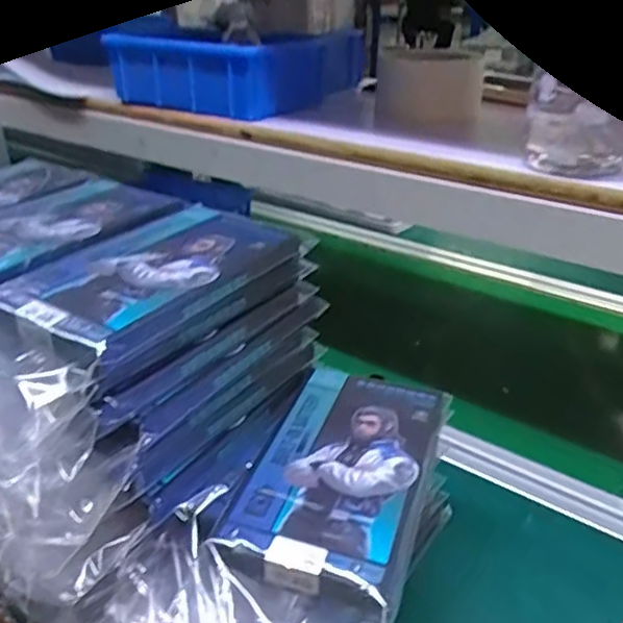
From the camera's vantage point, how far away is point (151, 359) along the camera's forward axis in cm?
33.9

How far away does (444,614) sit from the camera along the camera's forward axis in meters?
0.39

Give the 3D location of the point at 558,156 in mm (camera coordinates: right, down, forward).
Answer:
(166, -104, 433)

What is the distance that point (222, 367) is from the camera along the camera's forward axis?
0.39 m

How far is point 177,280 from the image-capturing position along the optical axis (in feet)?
1.18

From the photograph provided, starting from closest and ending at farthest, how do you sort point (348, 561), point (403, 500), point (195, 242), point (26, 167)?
point (348, 561)
point (403, 500)
point (195, 242)
point (26, 167)

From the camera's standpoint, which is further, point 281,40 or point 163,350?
point 281,40

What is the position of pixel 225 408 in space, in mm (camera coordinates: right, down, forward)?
(-53, 60, 398)

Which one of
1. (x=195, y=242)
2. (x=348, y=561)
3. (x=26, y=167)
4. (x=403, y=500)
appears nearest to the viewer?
(x=348, y=561)

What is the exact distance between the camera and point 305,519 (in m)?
0.34

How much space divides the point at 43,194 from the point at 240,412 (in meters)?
0.24

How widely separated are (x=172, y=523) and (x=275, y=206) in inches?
25.44

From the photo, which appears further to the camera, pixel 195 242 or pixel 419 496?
pixel 195 242

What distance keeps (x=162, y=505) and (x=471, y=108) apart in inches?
18.00

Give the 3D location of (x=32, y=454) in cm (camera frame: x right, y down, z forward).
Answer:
(-13.5, 7.0, 31.4)

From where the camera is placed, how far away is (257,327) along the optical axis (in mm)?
406

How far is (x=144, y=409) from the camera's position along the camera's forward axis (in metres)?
0.34

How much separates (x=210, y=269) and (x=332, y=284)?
13.79 inches

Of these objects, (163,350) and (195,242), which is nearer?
(163,350)

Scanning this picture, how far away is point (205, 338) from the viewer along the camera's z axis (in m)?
0.37

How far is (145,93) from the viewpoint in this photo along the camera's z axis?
0.62 m

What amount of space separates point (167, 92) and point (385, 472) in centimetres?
41.6

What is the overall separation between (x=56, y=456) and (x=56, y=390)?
0.114 feet
